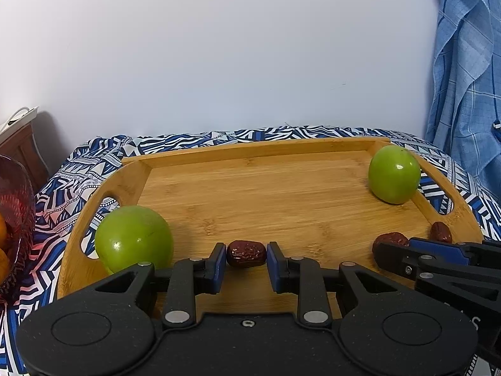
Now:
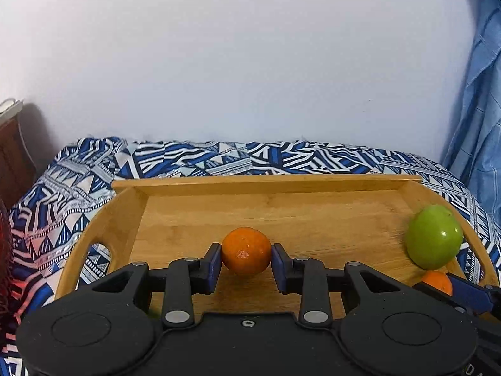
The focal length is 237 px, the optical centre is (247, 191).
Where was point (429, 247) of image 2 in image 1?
[388, 178]
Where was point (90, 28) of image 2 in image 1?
[96, 42]
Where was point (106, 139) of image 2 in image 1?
[113, 138]
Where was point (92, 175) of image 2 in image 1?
[104, 162]
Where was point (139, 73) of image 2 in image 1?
[140, 78]
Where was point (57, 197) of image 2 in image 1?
[73, 183]
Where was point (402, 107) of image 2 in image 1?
[374, 88]
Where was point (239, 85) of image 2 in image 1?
[225, 82]
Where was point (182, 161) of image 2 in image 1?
[179, 146]
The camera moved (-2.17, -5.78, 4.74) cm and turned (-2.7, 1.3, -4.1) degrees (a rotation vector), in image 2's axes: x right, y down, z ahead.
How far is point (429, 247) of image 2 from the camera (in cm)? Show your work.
In image 1: (388, 178)
Lens distortion: too large to triangulate
Depth by eye ≈ 14.7 cm
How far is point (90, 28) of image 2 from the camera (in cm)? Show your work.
In image 1: (96, 42)
Lens distortion: too large to triangulate
Depth by eye ≈ 25.3 cm
